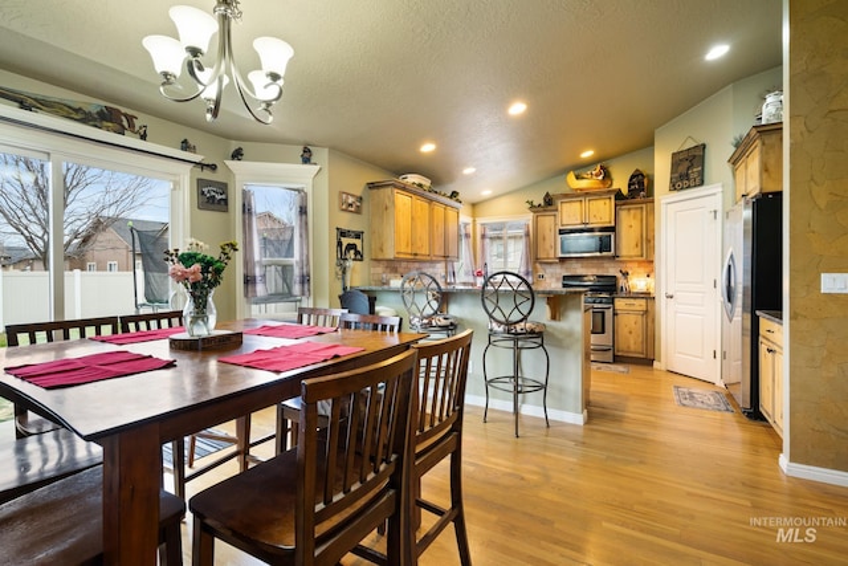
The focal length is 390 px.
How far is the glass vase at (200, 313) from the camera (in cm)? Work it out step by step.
Edges: (190, 292), (190, 336)
Physical size ≈ 19.2 cm
Size in pixels = 336 − 292 = 44 px
Depth = focal length × physical size / size in pixels = 390 × 19.2 / 44 = 170.2 cm
